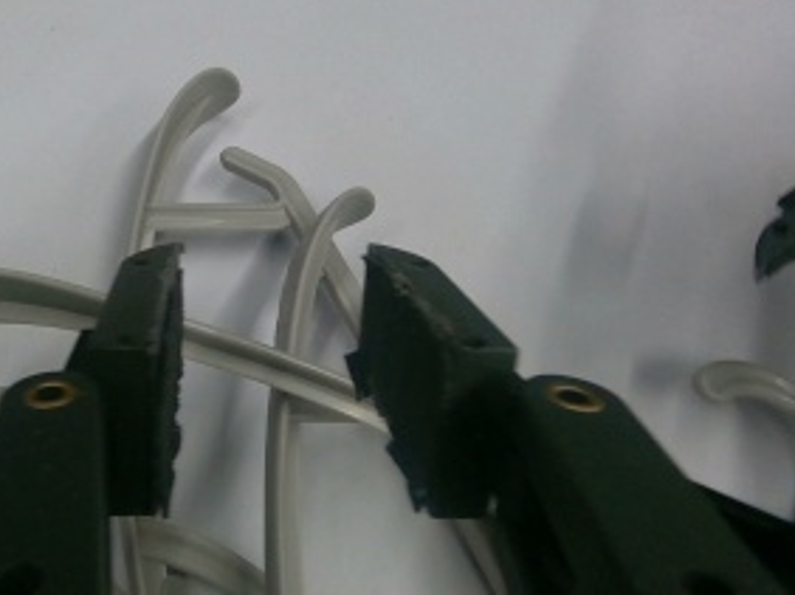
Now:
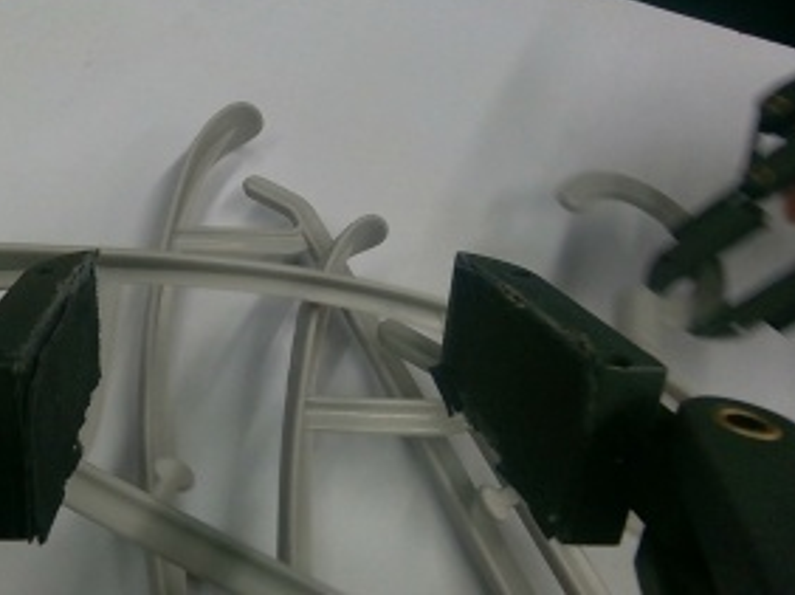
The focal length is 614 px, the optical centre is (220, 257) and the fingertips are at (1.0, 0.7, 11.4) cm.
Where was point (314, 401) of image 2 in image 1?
[300, 388]
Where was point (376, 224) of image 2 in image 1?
[363, 198]
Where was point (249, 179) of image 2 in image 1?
[227, 150]
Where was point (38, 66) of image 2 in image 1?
out of view
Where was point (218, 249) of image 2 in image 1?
[196, 227]
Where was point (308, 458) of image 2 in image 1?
[293, 449]
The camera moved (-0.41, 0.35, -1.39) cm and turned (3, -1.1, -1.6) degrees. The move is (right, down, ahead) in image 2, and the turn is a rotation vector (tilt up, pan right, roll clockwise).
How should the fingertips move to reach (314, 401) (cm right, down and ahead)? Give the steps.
Match in image 1: (300, 388)
Lens distortion: small
Without the rotation = (300, 388) rotated by (-3, 1.1, 1.6) degrees = (309, 425)
Disparity in y = 425 - 401 = 24 px
Pixels from centre = 425 - 257 = 168 px
Depth = (focal length × move down - pixels from centre × move ahead) / disparity = (614 × 0.35 - 168 × (-1.39)) / 24 = (214.9 - (-233.52)) / 24 = 448.42 / 24 = 18.7 cm
Right of the camera = (x - centre x) × depth / focal length = (314 - 220) × 18.7 / 614 = 2.9 cm
Down from the camera = (y - centre y) × depth / focal length = (401 - 257) × 18.7 / 614 = 4.4 cm
From the fingertips = (right, down, depth) - fingertips = (2.9, 4.4, 18.7) - (1.0, 0.7, 11.4) = (1.9, 3.7, 7.3) cm
Would the fingertips close on that exact spot? no
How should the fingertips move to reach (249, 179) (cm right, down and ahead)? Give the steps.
Match in image 1: (227, 150)
Lens distortion: small
Without the rotation = (227, 150) rotated by (-3, 1.1, 1.6) degrees = (241, 183)
Disparity in x = 241 - 249 = -8 px, too small to triangulate
Depth by eye ≈ 25.0 cm
Right of the camera = (x - centre x) × depth / focal length = (249 - 220) × 25.0 / 614 = 1.2 cm
Down from the camera = (y - centre y) × depth / focal length = (179 - 257) × 25.0 / 614 = -3.2 cm
From the fingertips = (right, down, depth) - fingertips = (1.2, -3.2, 25.0) - (1.0, 0.7, 11.4) = (0.2, -3.9, 13.6) cm
Would the fingertips close on that exact spot? no
